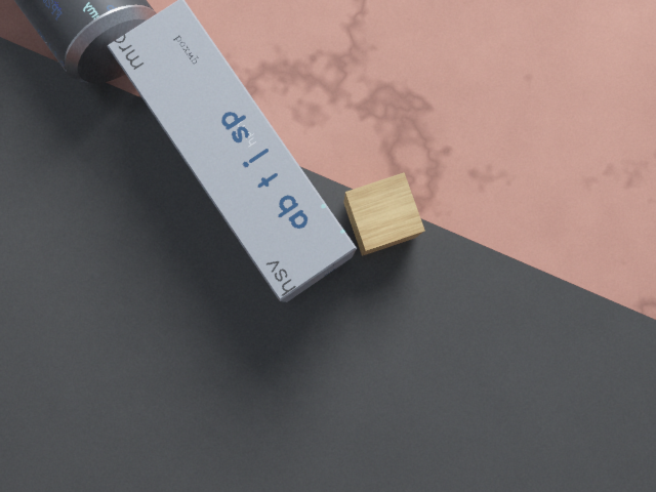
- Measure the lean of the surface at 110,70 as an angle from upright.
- 0 degrees.
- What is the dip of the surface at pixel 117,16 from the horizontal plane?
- 49 degrees.
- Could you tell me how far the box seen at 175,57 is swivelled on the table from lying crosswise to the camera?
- 56 degrees.
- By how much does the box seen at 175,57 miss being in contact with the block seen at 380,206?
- 0.006 m.
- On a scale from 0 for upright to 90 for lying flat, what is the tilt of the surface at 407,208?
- 90 degrees.
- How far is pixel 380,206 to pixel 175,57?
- 0.116 m.
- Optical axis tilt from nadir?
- 6 degrees.
